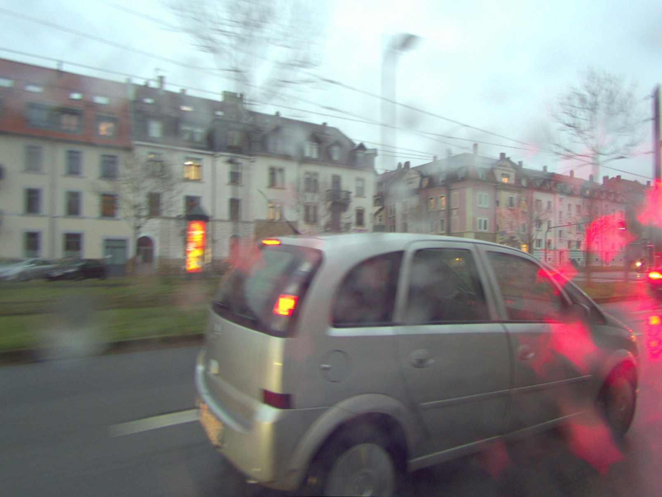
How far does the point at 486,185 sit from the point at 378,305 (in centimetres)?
6317

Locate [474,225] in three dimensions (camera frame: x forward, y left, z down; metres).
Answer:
(58.79, -20.72, -3.20)

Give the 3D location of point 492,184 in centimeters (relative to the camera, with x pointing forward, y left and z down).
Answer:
(6096, -2428, -926)

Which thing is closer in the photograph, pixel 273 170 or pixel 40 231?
pixel 40 231

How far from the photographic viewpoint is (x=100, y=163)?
115 feet

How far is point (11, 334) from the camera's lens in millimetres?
6324

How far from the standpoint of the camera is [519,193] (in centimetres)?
6467

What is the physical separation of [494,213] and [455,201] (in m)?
6.34

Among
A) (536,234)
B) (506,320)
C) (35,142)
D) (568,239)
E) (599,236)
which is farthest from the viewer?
(599,236)

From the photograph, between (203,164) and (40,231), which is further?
(203,164)

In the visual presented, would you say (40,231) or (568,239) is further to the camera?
(568,239)

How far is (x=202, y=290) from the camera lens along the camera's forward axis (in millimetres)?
1825

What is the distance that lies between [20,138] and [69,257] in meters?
9.55

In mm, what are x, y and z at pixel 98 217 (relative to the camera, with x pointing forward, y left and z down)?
(34791, 19744, -2538)

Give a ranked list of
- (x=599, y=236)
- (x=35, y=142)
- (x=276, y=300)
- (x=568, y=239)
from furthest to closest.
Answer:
1. (x=599, y=236)
2. (x=568, y=239)
3. (x=35, y=142)
4. (x=276, y=300)

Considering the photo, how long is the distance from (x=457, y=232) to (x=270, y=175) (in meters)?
28.9

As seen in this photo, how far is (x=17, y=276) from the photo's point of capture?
23.0 meters

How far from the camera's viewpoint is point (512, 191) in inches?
2448

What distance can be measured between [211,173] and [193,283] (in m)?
40.1

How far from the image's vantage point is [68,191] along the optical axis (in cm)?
3394

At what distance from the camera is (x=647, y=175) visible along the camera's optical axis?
17426 mm

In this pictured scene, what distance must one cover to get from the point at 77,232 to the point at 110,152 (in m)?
7.10

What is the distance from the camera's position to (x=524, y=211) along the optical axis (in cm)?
6498
